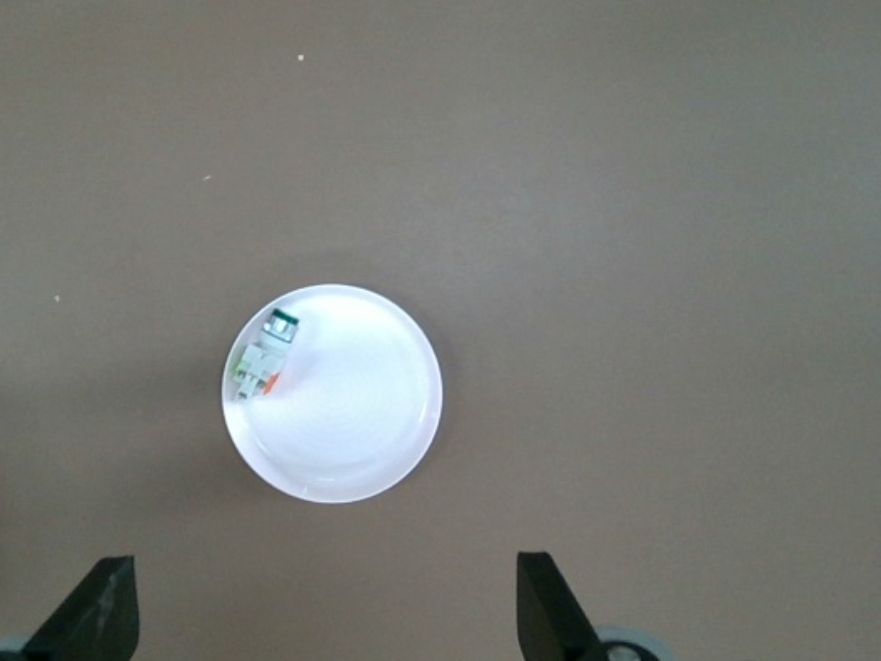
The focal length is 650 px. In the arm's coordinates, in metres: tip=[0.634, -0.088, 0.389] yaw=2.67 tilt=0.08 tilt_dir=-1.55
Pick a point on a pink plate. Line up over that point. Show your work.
Pink plate: pixel (341, 398)
Going straight down, the gripper lands at: (370, 380)
Offset right in the image ≈ -0.025 m
Offset up in the image ≈ -0.015 m
Image right, in the arm's axes = (cos(yaw), sin(yaw)) = (cos(2.67), sin(2.67)) = (-0.891, 0.454)
Image up, in the arm's axes = (-sin(yaw), cos(yaw)) = (-0.454, -0.891)
Move = offset right * image right + offset up * image up = -0.025 * (-0.891, 0.454) + (-0.015) * (-0.454, -0.891) = (0.029, 0.002) m
Target = tip + move = (0.634, -0.088) + (0.029, 0.002) = (0.663, -0.086) m
Distance to move = sqrt(0.029^2 + 0.002^2) = 0.029 m
Lined up already (within 0.02 m)? 0.029 >= 0.02, so no
